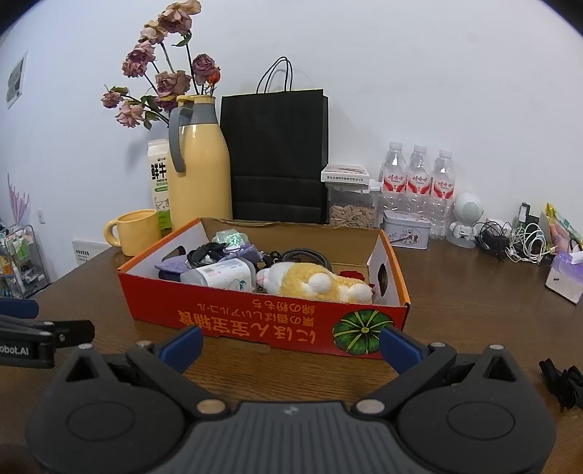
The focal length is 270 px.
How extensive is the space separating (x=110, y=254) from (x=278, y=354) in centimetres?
46.2

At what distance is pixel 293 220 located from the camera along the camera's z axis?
2.000 ft

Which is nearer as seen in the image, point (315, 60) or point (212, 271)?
point (212, 271)

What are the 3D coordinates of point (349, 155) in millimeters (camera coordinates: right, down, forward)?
(144, -270, 633)

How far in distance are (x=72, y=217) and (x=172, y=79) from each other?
3.239 feet

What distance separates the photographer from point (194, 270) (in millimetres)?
292

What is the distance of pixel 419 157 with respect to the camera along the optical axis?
0.57 metres

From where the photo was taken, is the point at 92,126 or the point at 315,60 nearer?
the point at 315,60

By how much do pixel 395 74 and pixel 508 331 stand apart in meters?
0.61

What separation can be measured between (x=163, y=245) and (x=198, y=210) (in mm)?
159

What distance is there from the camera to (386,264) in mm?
342

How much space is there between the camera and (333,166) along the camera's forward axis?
597 millimetres

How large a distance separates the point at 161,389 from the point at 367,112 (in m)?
0.69

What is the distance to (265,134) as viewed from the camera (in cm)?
55.7

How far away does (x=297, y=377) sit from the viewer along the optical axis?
0.799ft

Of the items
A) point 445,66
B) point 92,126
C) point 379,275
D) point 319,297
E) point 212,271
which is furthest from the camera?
point 92,126

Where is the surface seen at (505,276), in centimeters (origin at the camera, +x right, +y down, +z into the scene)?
(43.8, 2.8, 43.0)

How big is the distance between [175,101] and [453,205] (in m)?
0.70

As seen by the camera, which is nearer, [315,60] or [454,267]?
[454,267]

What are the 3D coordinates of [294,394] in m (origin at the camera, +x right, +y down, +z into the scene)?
(0.002, 0.117, 0.223)

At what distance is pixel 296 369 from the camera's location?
0.825 feet

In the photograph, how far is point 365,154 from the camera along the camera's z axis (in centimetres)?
62.1

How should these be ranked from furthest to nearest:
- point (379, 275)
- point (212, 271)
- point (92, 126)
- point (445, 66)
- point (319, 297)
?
point (92, 126) > point (445, 66) > point (379, 275) > point (212, 271) > point (319, 297)
